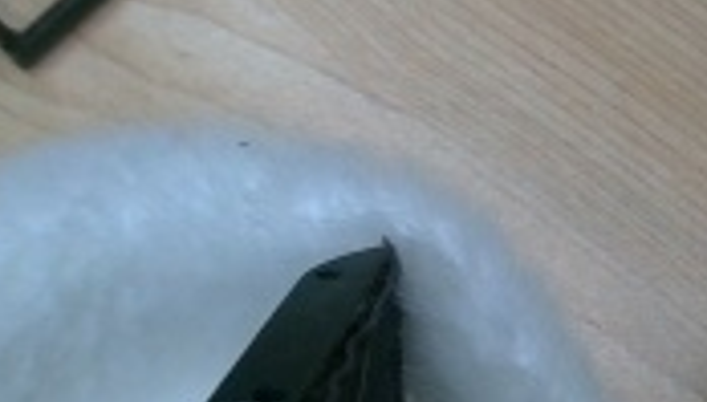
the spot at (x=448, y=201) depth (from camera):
15 centimetres
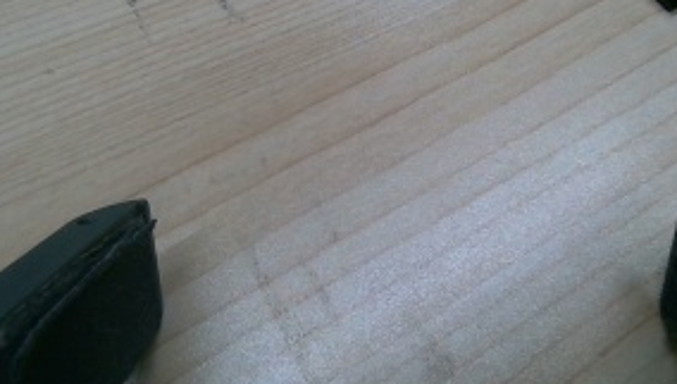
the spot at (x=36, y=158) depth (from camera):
12 centimetres
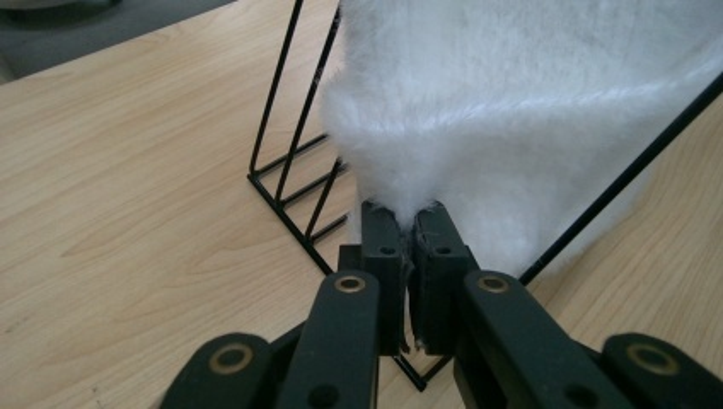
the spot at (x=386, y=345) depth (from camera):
8 centimetres
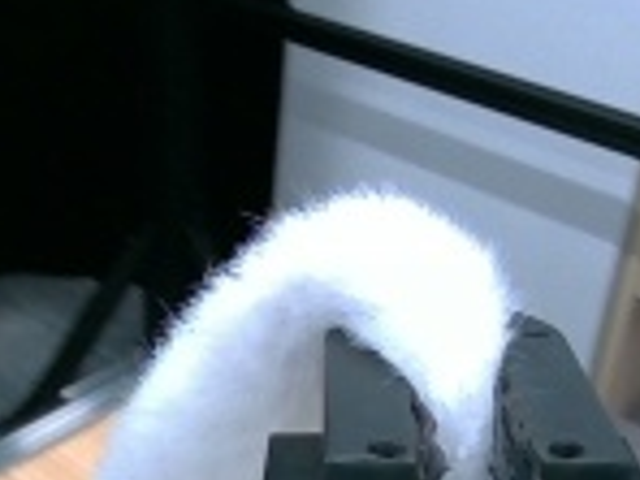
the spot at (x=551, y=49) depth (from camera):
139 centimetres
